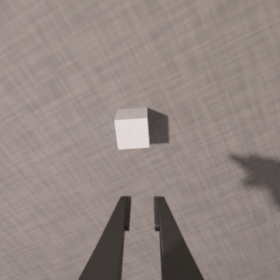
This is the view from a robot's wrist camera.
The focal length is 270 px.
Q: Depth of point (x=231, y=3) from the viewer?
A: 9.0 inches
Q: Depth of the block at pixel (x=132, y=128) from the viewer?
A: 9.7 inches
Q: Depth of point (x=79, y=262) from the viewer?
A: 14.4 inches
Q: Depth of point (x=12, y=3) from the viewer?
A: 9.2 inches
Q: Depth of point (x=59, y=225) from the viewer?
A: 13.3 inches
